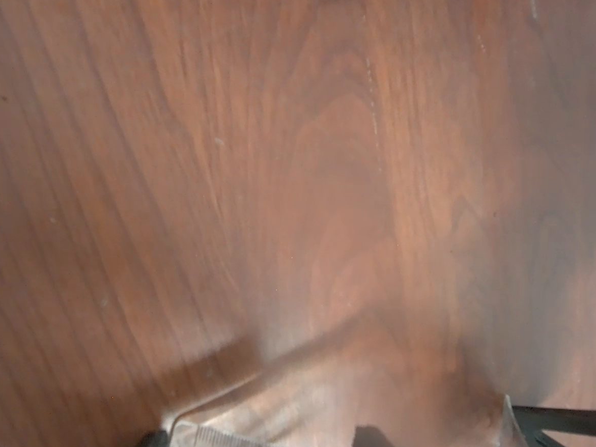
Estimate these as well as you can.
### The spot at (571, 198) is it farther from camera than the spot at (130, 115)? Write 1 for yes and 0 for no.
1

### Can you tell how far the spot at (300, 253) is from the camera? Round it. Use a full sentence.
From where the picture was taken, the spot at (300, 253) is about 11 centimetres away.

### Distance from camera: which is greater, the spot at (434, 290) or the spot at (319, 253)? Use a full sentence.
Ranking the spot at (434, 290) and the spot at (319, 253) by depth, the farther comes out as the spot at (434, 290).

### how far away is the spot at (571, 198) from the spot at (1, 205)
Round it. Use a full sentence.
The spot at (571, 198) lies at a distance from the spot at (1, 205) of about 26 centimetres.

